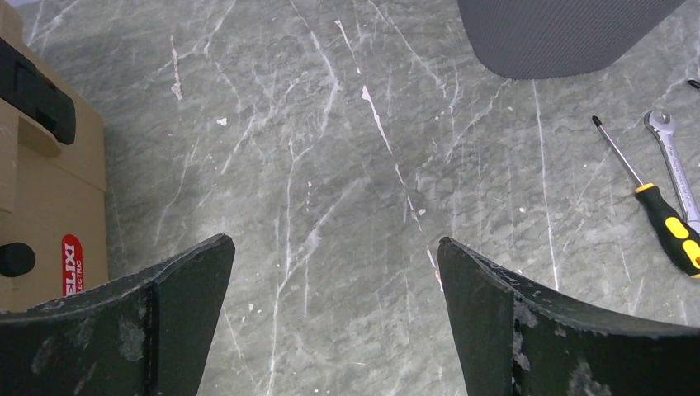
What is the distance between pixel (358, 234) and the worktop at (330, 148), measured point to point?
108 millimetres
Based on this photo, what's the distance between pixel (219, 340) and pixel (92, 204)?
189 millimetres
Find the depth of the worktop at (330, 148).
418 millimetres
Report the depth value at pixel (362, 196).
398 millimetres
